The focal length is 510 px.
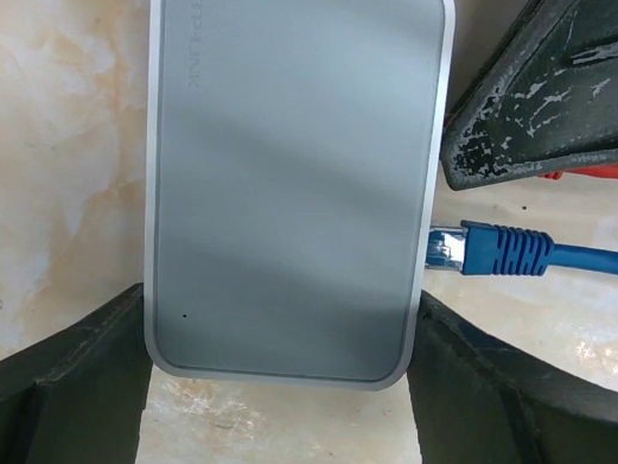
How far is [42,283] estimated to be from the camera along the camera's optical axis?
0.479 feet

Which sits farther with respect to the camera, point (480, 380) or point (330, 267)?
point (330, 267)

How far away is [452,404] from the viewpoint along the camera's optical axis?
0.105 m

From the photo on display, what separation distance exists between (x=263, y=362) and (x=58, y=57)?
3.90 inches

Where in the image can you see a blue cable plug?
(488, 249)

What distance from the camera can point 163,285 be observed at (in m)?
0.127

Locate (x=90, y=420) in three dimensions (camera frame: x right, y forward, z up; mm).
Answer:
(-41, 93, -35)

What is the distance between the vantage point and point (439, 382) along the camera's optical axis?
11.3cm

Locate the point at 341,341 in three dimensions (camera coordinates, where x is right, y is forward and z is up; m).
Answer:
(0.008, 0.131, -0.028)

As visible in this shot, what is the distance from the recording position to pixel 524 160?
12.4cm

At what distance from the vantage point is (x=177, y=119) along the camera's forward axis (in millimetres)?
120

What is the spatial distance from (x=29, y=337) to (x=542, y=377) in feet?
0.453

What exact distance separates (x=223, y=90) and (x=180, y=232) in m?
0.035

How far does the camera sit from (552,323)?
0.541 feet

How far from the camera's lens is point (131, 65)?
13.8 cm

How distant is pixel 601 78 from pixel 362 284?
69 millimetres

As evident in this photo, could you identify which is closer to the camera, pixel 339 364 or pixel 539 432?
pixel 539 432

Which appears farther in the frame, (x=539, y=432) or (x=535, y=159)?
(x=535, y=159)
